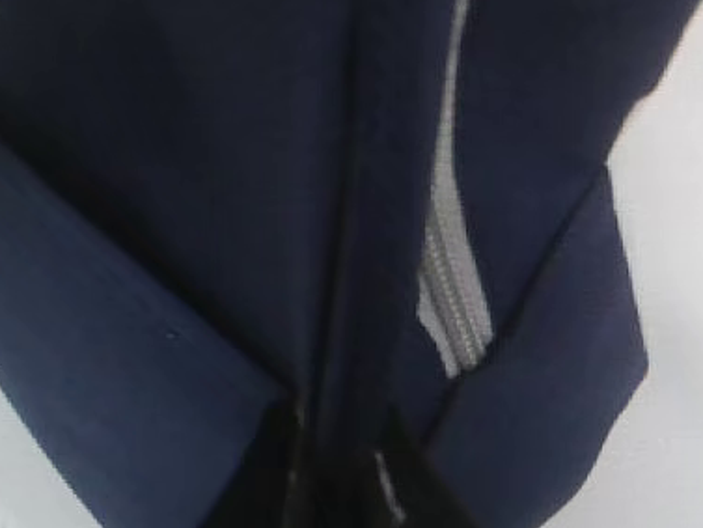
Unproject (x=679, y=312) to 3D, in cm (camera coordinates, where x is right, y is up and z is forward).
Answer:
(10.7, -1.6, 30.6)

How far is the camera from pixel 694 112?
325 mm

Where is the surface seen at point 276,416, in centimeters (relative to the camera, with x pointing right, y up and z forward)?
(-0.9, -1.8, 11.1)

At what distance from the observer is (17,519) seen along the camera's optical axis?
280mm

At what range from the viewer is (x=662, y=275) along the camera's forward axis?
12.16 inches

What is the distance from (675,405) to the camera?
0.297 metres

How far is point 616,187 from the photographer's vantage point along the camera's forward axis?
314 mm

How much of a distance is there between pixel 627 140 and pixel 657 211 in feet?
0.087

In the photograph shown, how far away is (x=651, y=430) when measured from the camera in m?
0.295

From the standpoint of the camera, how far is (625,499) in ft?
0.947

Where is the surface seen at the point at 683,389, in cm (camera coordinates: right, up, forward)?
(10.5, -3.9, 29.9)

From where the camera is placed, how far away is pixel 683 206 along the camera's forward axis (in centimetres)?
31.6

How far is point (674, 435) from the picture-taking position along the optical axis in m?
0.295
